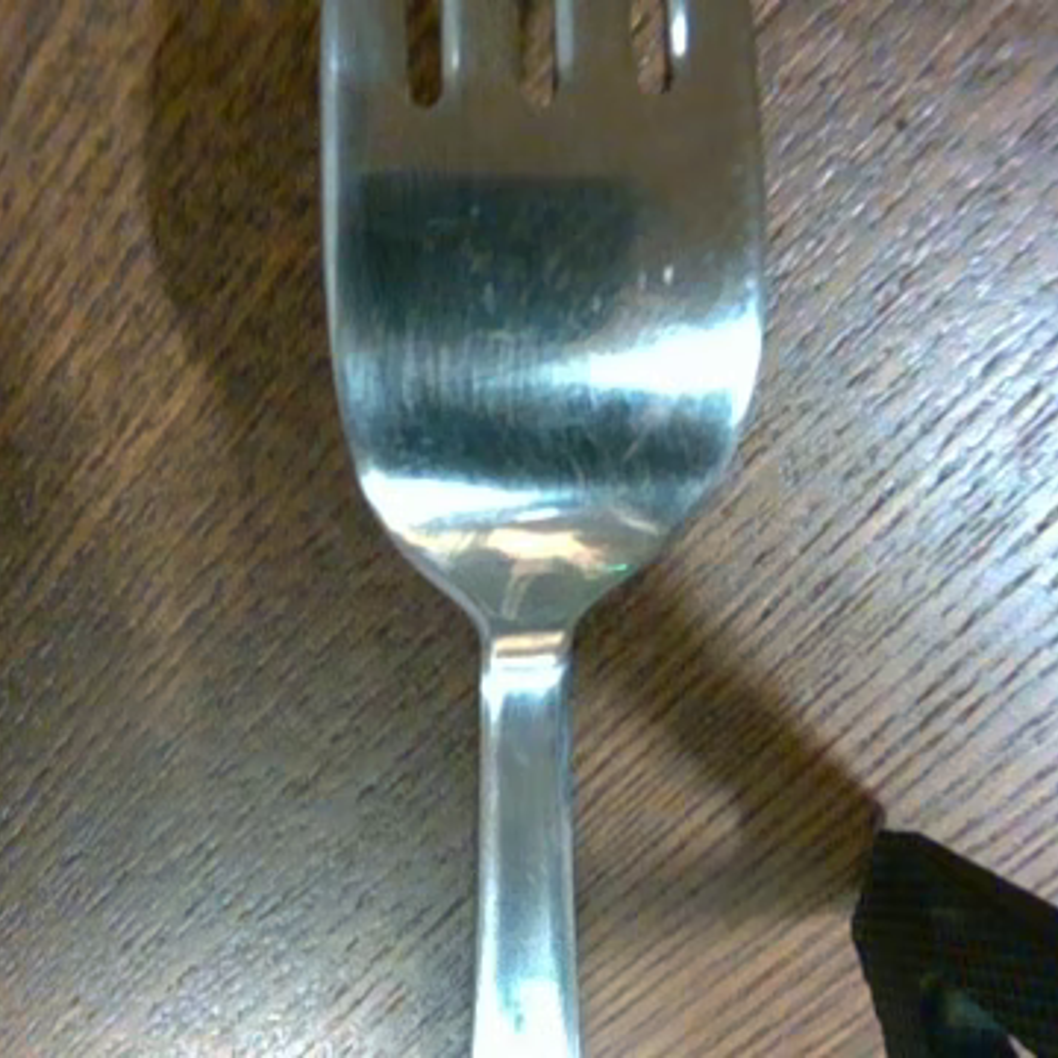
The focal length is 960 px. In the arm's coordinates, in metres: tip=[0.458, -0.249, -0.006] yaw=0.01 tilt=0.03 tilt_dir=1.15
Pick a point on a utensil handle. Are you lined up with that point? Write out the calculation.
Utensil handle: at (524, 944)
Where the gripper would land: (392, 863)
Gap right in the image ~ 0.013 m
Gap up in the image ~ -0.005 m
Image right, in the arm's axes = (cos(yaw), sin(yaw)) = (cos(0.01), sin(0.01)) = (1.000, 0.010)
Image up, in the arm's axes = (-sin(yaw), cos(yaw)) = (-0.010, 1.000)
Move = gap right * image right + gap up * image up = 0.013 * (1.000, 0.010) + (-0.005) * (-0.010, 1.000) = (0.013, -0.005) m
Goal = tip + move = (0.458, -0.249) + (0.013, -0.005) = (0.471, -0.254) m
Distance to move = sqrt(0.013**2 + (-0.005)**2) = 0.014 m
Lined up (within 0.02 m)? 0.014 < 0.02, so yes
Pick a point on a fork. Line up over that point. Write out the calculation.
Fork: at (542, 230)
Where the gripper would land: (392, 863)
Gap right in the image ~ 0.010 m
Gap up in the image ~ 0.062 m
Image right, in the arm's axes = (cos(yaw), sin(yaw)) = (cos(0.01), sin(0.01)) = (1.000, 0.010)
Image up, in the arm's axes = (-sin(yaw), cos(yaw)) = (-0.010, 1.000)
Move = gap right * image right + gap up * image up = 0.010 * (1.000, 0.010) + 0.062 * (-0.010, 1.000) = (0.009, 0.062) m
Goal = tip + move = (0.458, -0.249) + (0.009, 0.062) = (0.467, -0.187) m
Distance to move = sqrt(0.009**2 + 0.062**2) = 0.063 m
Lined up to begin with (within 0.02 m)? 0.063 >= 0.02, so no
